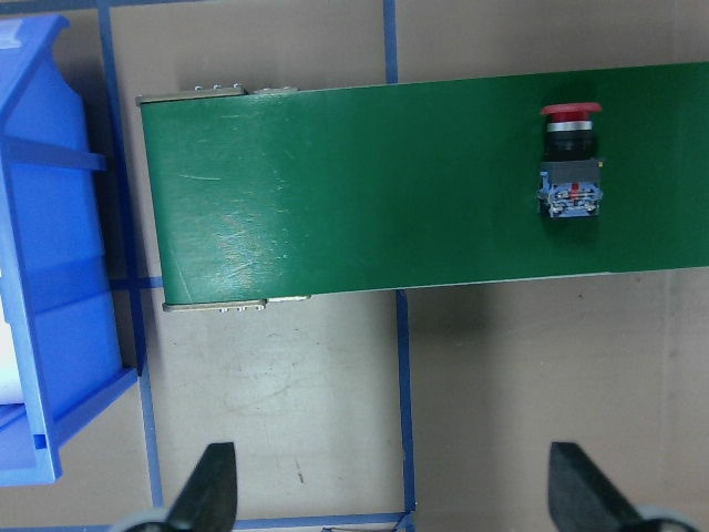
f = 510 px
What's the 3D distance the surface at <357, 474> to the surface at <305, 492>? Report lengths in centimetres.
About 5.3 cm

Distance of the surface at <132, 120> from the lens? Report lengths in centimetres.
About 44.3 cm

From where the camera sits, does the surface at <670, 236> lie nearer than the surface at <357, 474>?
Yes

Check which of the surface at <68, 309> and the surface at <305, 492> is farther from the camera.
The surface at <305, 492>

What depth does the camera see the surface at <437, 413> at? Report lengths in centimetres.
About 47.7 cm

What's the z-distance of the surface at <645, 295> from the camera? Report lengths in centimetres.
About 46.2 cm

